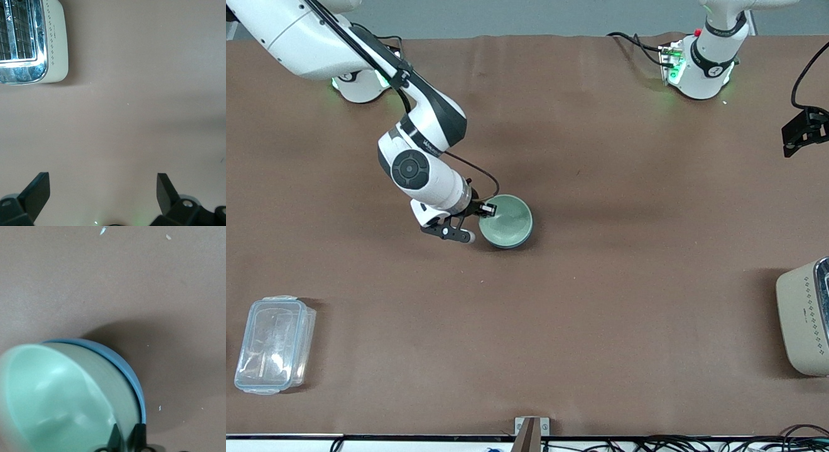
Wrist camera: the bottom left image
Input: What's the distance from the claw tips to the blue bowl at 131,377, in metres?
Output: 0.045 metres.
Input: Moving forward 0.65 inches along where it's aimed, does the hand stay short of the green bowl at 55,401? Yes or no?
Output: Yes.
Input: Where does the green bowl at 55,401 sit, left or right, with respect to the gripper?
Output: Left.
